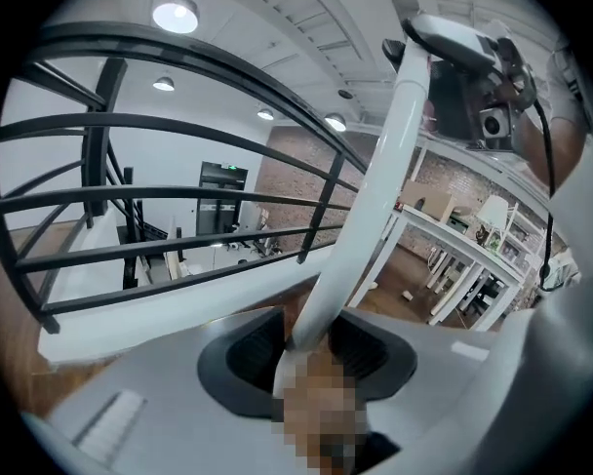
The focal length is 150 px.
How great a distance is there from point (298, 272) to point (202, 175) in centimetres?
584.2

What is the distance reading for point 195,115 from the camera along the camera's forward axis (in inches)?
133.80

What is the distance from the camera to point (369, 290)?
4.102ft

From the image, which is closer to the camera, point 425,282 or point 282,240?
point 425,282

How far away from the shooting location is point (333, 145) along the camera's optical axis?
0.723 m

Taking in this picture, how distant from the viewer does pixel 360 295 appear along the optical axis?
2.922 feet

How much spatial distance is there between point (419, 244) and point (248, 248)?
6.281 m

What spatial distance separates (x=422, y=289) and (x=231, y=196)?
7.732 feet

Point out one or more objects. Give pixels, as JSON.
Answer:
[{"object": "long white pole", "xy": [375, 185]}]

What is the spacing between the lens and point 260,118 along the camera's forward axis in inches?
196.30

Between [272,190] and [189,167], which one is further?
[272,190]

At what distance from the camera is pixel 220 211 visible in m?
6.154

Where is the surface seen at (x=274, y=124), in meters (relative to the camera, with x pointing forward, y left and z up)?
(5.393, 0.985, 4.863)

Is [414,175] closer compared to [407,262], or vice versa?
[407,262]

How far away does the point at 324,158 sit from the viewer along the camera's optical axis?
166.62 inches

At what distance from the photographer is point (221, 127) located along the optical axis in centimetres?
422.7

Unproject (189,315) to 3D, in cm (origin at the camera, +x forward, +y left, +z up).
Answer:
(51.6, 46.1, -33.5)

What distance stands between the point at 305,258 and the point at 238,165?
6.006 m
